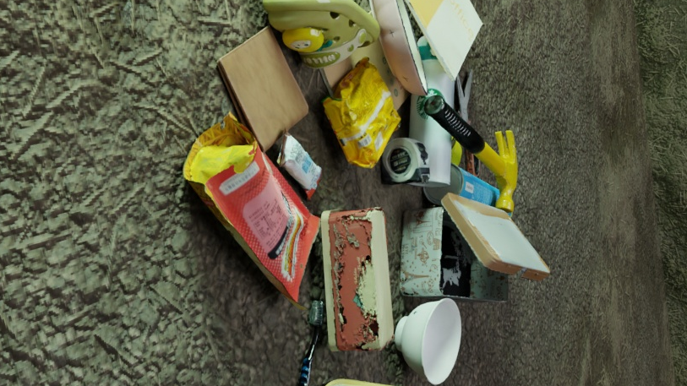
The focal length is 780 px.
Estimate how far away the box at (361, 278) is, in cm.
93.8
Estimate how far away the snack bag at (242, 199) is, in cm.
81.4
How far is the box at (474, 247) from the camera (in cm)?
113.7
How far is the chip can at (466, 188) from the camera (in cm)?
127.3
